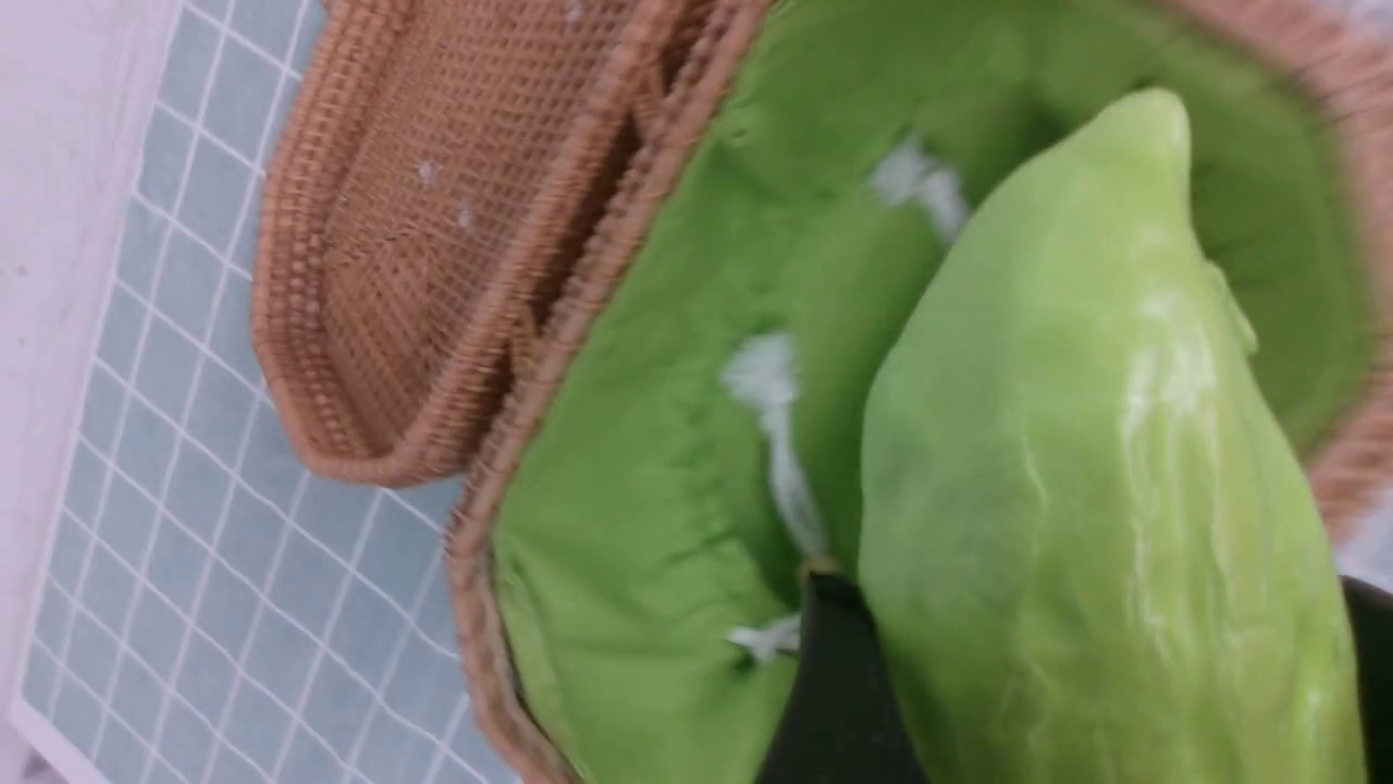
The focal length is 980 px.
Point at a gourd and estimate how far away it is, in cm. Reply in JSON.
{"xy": [1088, 491], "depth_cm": 8.4}
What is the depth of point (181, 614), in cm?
52.4
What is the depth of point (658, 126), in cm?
23.2
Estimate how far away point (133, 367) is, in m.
0.510
